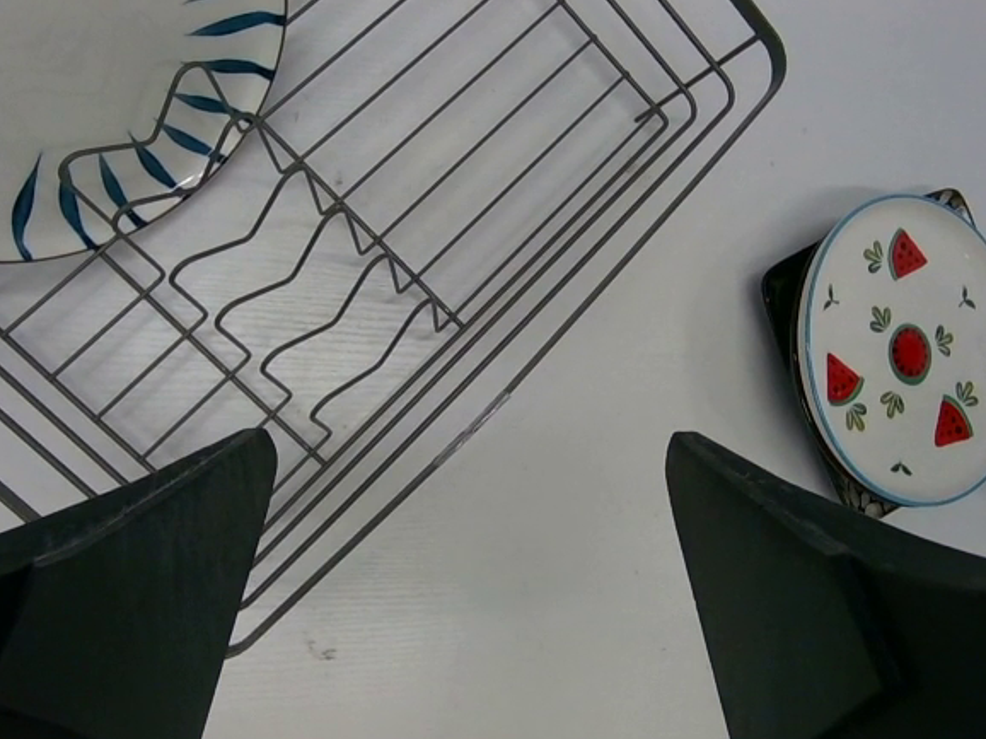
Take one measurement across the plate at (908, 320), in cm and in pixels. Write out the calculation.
Actual size ≈ 20.0 cm
Edge pixels: (899, 197), (924, 503)
Size in pixels = √((924 − 899)² + (503 − 197)²) = 307 px
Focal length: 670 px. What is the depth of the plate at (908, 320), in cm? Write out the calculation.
Depth = focal length × actual size / size in pixels = 670 × 20.0 / 307 = 43.6 cm
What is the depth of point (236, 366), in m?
0.37
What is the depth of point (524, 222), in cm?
42.1
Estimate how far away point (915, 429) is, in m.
0.44
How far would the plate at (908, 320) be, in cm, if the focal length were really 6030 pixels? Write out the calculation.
Depth = focal length × actual size / size in pixels = 6030 × 20.0 / 307 = 392.8 cm
